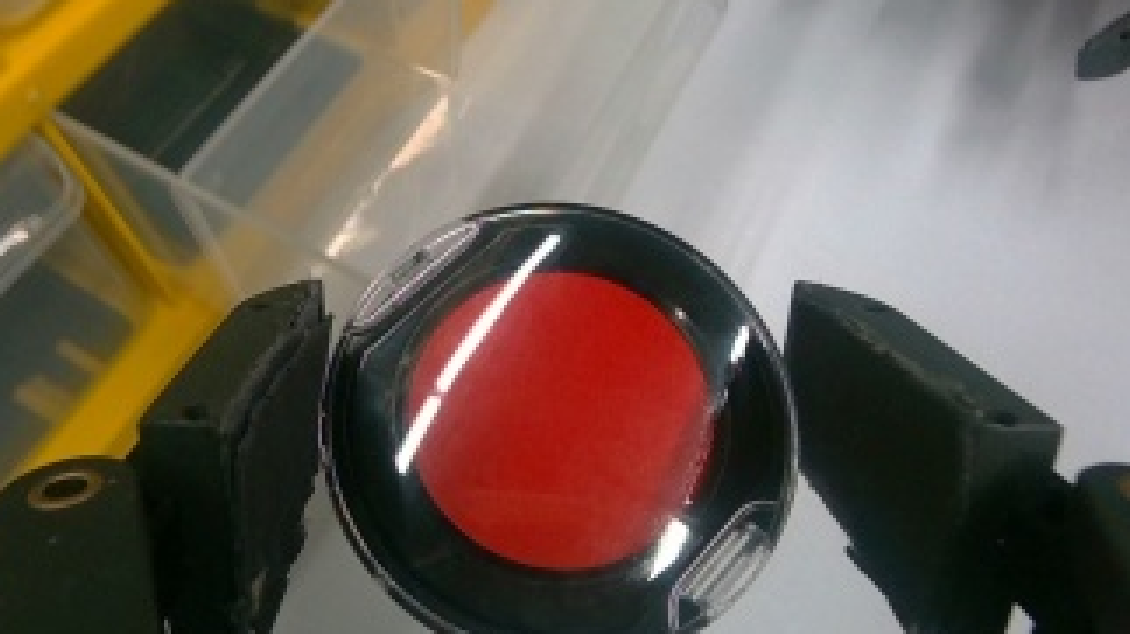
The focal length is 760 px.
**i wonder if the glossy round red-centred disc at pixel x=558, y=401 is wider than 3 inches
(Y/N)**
N

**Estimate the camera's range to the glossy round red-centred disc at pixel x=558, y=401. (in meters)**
approximately 0.087 meters

